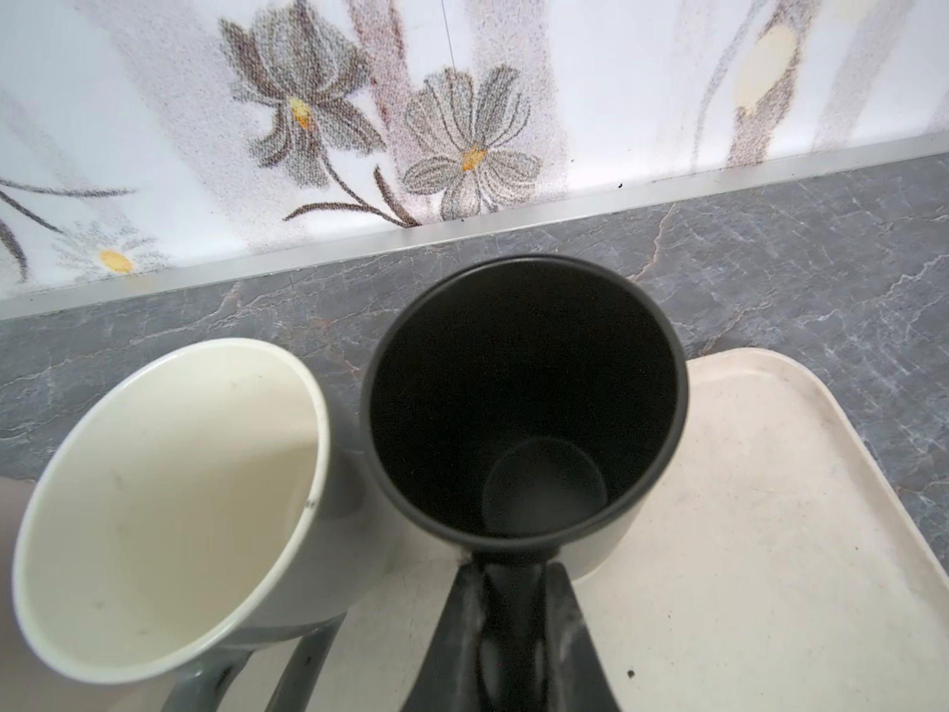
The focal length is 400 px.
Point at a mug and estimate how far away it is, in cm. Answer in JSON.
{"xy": [159, 576], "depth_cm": 12.2}
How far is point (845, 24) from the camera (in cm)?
24.5
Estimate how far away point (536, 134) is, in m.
0.273
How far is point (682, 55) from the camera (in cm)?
24.7
